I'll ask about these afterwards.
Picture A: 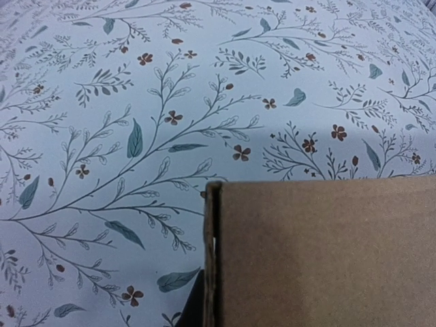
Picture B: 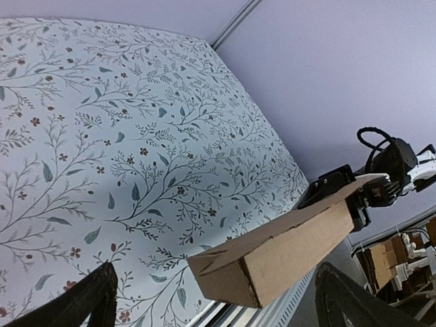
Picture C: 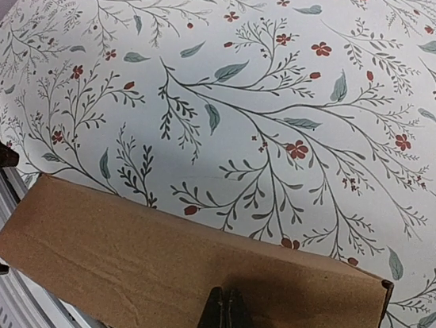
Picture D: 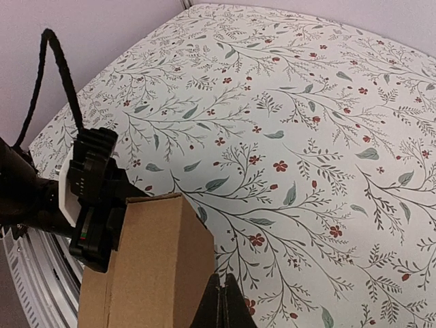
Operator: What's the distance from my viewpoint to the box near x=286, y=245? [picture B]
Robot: That's 0.180 meters.
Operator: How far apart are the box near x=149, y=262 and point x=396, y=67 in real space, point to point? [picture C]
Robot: Estimated: 0.240 meters.
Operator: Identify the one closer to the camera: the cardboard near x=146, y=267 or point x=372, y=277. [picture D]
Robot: The cardboard near x=146, y=267 is closer.
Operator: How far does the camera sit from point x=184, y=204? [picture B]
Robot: Looks like 0.399 meters.
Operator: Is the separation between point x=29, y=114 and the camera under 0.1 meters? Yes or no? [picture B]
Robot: No
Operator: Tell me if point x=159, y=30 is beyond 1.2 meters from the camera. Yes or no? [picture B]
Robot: No
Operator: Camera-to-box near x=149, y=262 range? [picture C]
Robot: The depth is 0.103 meters.
